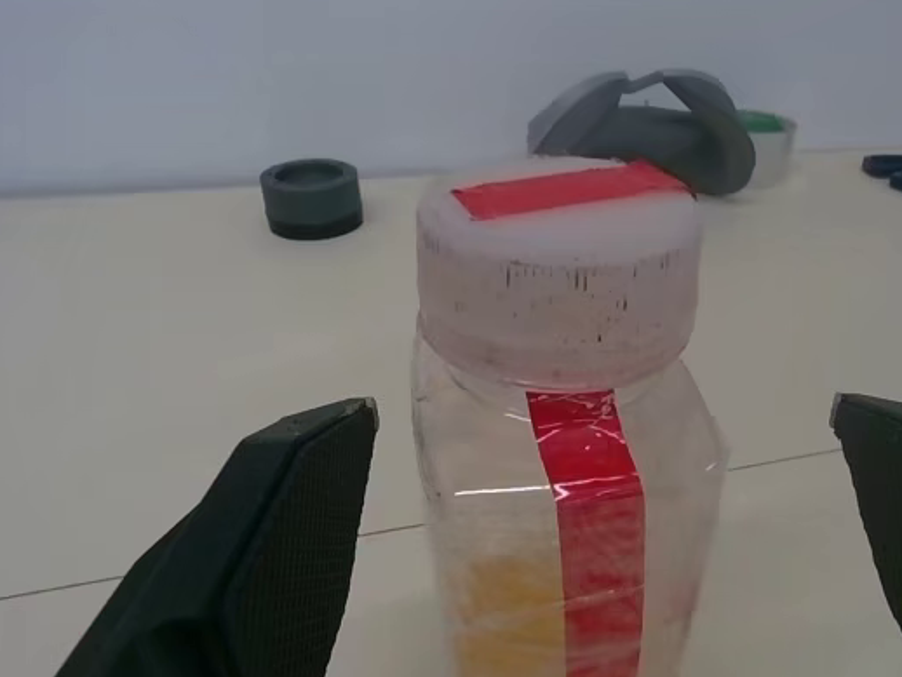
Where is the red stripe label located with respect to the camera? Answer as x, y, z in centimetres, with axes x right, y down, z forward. (0.4, 0.9, 8.4)
